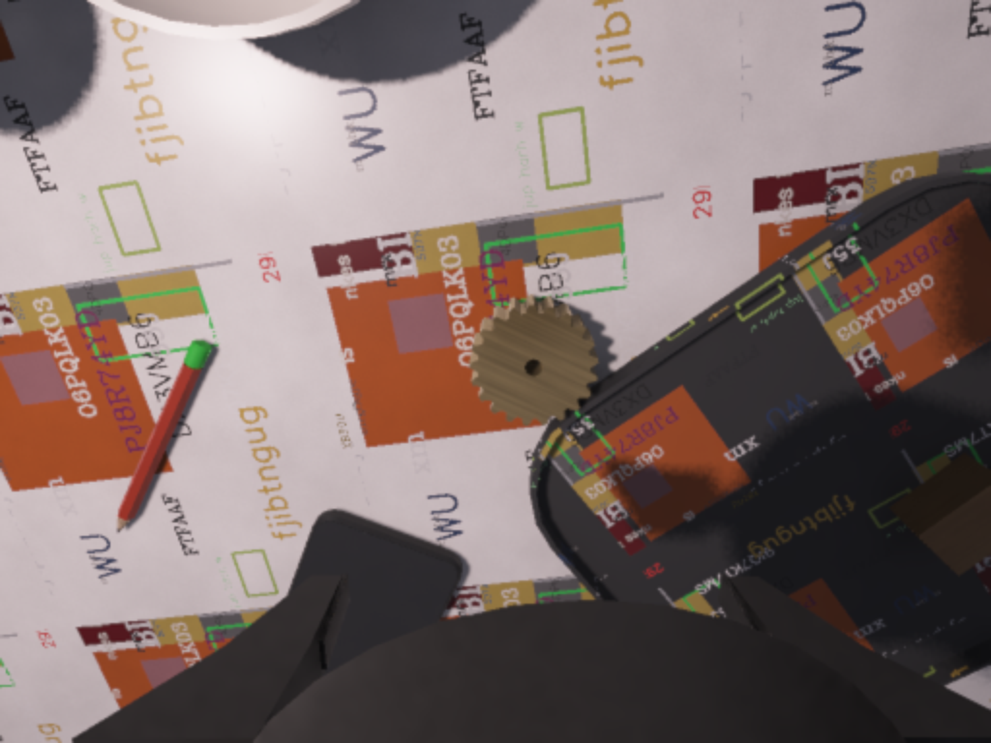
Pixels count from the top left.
gripper to the block: go left or go right? Reply in plain English.
Answer: The block lies to the gripper's right.
To grab the pencil, do I steer left or right? Reply in plain English.
Answer: To center on the pencil, the arm must translate left.
alignment move for the spot at <37, 43>? Roughly is fine. Reply in plain English.
Answer: The gripper is lined up with the spot at <37, 43> once it moves 7 inches left and 5 inches up.
Which way is the tray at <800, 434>, left or right of the gripper jaws? Reply in plain English.
Answer: To center on the tray, the arm must translate right.
What's the camera's distance to the block? Roughly is fine. Reply in plain English.
Answer: In camera coordinates, the block has a depth of 9 inches.
